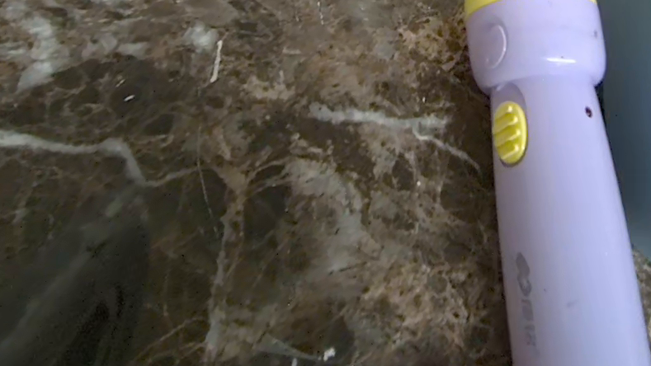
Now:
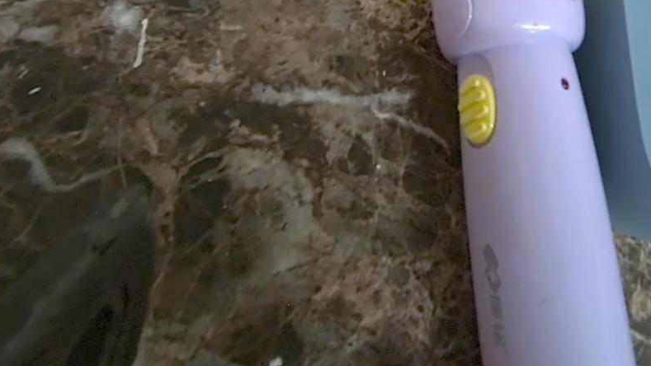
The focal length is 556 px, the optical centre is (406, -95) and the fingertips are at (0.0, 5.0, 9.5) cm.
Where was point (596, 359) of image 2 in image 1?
[617, 359]
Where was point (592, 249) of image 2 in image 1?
[612, 262]
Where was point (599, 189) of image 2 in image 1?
[619, 209]
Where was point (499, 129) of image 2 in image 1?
[529, 150]
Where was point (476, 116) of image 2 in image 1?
[509, 139]
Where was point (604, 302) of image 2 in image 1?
[624, 310]
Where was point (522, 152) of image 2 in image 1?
[550, 171]
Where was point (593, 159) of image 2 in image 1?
[614, 180]
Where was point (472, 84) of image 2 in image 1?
[505, 110]
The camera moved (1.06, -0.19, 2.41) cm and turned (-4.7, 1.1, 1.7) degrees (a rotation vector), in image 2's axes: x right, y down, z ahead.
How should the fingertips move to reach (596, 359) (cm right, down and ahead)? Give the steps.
Same point in image 1: (617, 359)
Lens distortion: small
Corrected for the turn = (617, 359) rotated by (4.7, -1.1, -1.7) degrees = (605, 279)
Shift in y = 279 - 359 = -80 px
Pixels from centre = 279 - (-95) = 374 px
Depth = (focal length * move down - pixels from centre * move ahead) / shift = (556 * (-0.19) - 374 * 2.41) / (-80) = (-105.64 - 901.34) / (-80) = -1006.98 / (-80) = 12.6 cm
Right of the camera ≈ 4.3 cm
Down from the camera ≈ 9.7 cm
Offset = (right, down, depth) - fingertips = (4.3, 9.7, 12.6) - (0.0, 5.0, 9.5) = (4.3, 4.7, 3.1) cm
Would the fingertips close on that exact spot? no
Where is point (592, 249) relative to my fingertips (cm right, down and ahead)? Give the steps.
Same point in image 1: (612, 262)
Lens distortion: small
Corrected for the turn = (612, 262) rotated by (4.7, -1.1, -1.7) degrees = (600, 193)
Shift in y = 193 - 249 = -56 px
Pixels from centre = 193 - (-95) = 288 px
Depth = (focal length * move down - pixels from centre * move ahead) / shift = (556 * (-0.19) - 288 * 2.41) / (-56) = (-105.64 - 694.08) / (-56) = -799.72 / (-56) = 14.3 cm
Right of the camera ≈ 4.8 cm
Down from the camera ≈ 8.3 cm
Offset = (right, down, depth) - fingertips = (4.8, 8.3, 14.3) - (0.0, 5.0, 9.5) = (4.8, 3.3, 4.8) cm
Would the fingertips close on that exact spot? no
